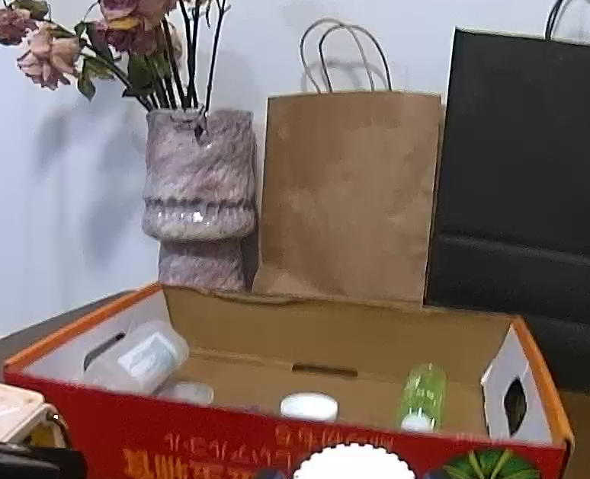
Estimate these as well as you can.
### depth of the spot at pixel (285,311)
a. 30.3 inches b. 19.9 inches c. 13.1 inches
b.

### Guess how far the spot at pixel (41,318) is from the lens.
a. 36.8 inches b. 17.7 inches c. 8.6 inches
a.

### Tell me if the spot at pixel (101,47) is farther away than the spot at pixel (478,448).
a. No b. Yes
b.

